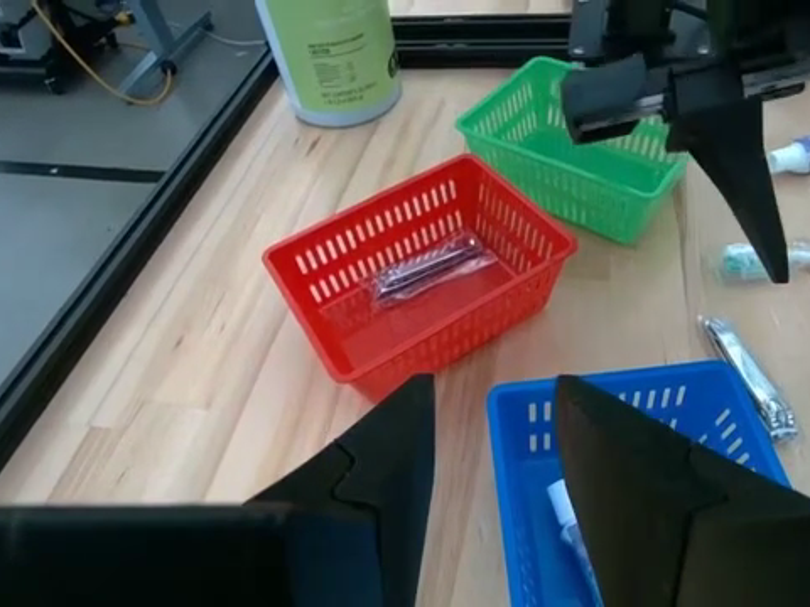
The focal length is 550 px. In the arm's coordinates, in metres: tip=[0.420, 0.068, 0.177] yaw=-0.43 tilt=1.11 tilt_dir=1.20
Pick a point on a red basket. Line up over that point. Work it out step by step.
Red basket: at (382, 230)
Going straight down, the gripper lands at: (513, 589)
Error right in the image ≈ -0.068 m
Error up in the image ≈ 0.218 m
Image right, in the arm's axes = (cos(yaw), sin(yaw)) = (cos(-0.43), sin(-0.43)) = (0.909, -0.417)
Image up, in the arm's axes = (-sin(yaw), cos(yaw)) = (0.417, 0.909)
Move = error right · image right + error up · image up = -0.068 · (0.909, -0.417) + 0.218 · (0.417, 0.909) = (0.029, 0.227) m
Goal = tip + move = (0.420, 0.068) + (0.029, 0.227) = (0.449, 0.295) m
Length of the move = √(0.029² + 0.227²) = 0.229 m
Lined up already (within 0.02 m)? 0.229 ≥ 0.02, so no
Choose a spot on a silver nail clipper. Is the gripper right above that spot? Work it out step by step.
Silver nail clipper: at (775, 412)
Going straight down, the gripper lands at: (513, 589)
Error right in the image ≈ 0.139 m
Error up in the image ≈ 0.090 m
Image right, in the arm's axes = (cos(yaw), sin(yaw)) = (cos(-0.43), sin(-0.43)) = (0.909, -0.417)
Image up, in the arm's axes = (-sin(yaw), cos(yaw)) = (0.417, 0.909)
Move = error right · image right + error up · image up = 0.139 · (0.909, -0.417) + 0.090 · (0.417, 0.909) = (0.164, 0.024) m
Goal = tip + move = (0.420, 0.068) + (0.164, 0.024) = (0.584, 0.092) m
Length of the move = √(0.164² + 0.024²) = 0.166 m
Lined up (within 0.02 m)? 0.166 ≥ 0.02, so no
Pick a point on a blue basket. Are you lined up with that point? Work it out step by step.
Blue basket: at (689, 395)
Going straight down, the gripper lands at: (513, 589)
Error right in the image ≈ 0.089 m
Error up in the image ≈ 0.085 m
Image right, in the arm's axes = (cos(yaw), sin(yaw)) = (cos(-0.43), sin(-0.43)) = (0.909, -0.417)
Image up, in the arm's axes = (-sin(yaw), cos(yaw)) = (0.417, 0.909)
Move = error right · image right + error up · image up = 0.089 · (0.909, -0.417) + 0.085 · (0.417, 0.909) = (0.116, 0.040) m
Goal = tip + move = (0.420, 0.068) + (0.116, 0.040) = (0.536, 0.108) m
Length of the move = √(0.116² + 0.040²) = 0.123 m
Lined up (within 0.02 m)? 0.123 ≥ 0.02, so no
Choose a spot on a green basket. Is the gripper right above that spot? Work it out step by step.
Green basket: at (599, 184)
Going straight down, the gripper lands at: (513, 589)
Error right in the image ≈ 0.074 m
Error up in the image ≈ 0.235 m
Image right, in the arm's axes = (cos(yaw), sin(yaw)) = (cos(-0.43), sin(-0.43)) = (0.909, -0.417)
Image up, in the arm's axes = (-sin(yaw), cos(yaw)) = (0.417, 0.909)
Move = error right · image right + error up · image up = 0.074 · (0.909, -0.417) + 0.235 · (0.417, 0.909) = (0.165, 0.183) m
Goal = tip + move = (0.420, 0.068) + (0.165, 0.183) = (0.585, 0.251) m
Length of the move = √(0.165² + 0.183²) = 0.246 m
Lined up (within 0.02 m)? 0.246 ≥ 0.02, so no
